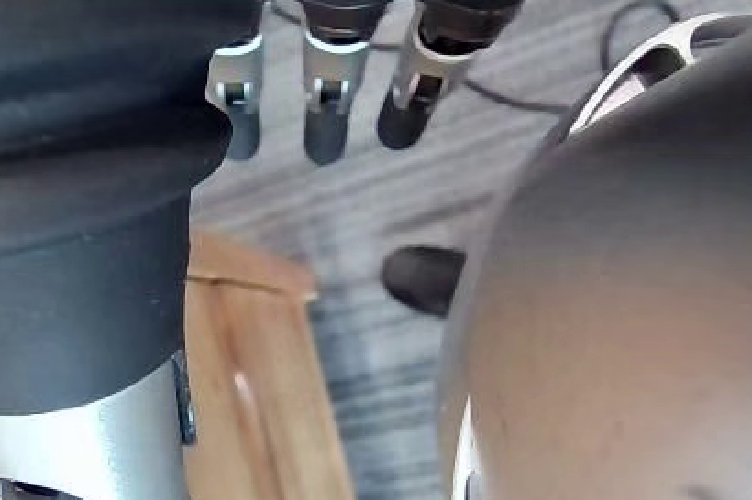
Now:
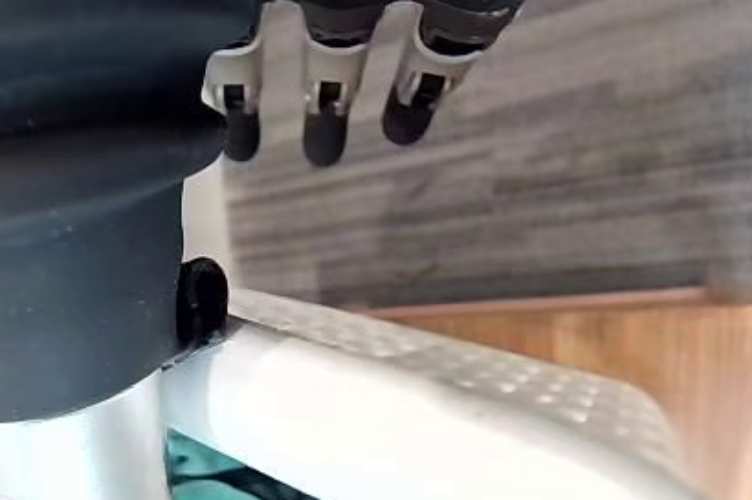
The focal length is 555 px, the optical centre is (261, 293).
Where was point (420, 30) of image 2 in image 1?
on the gripper
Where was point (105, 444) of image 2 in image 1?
on the gripper
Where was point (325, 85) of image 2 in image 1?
on the gripper
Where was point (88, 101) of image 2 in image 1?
on the gripper
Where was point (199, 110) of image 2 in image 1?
on the gripper
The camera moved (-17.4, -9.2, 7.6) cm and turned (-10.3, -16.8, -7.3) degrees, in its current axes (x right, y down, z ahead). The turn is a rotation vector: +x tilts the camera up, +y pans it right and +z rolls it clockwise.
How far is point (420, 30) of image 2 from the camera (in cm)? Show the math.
In image 1: it moves with the camera, so can't triangulate
Depth by eye ≈ 12.7 cm
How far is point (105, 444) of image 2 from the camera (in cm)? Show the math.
In image 1: it moves with the camera, so can't triangulate
Depth by eye ≈ 6.8 cm
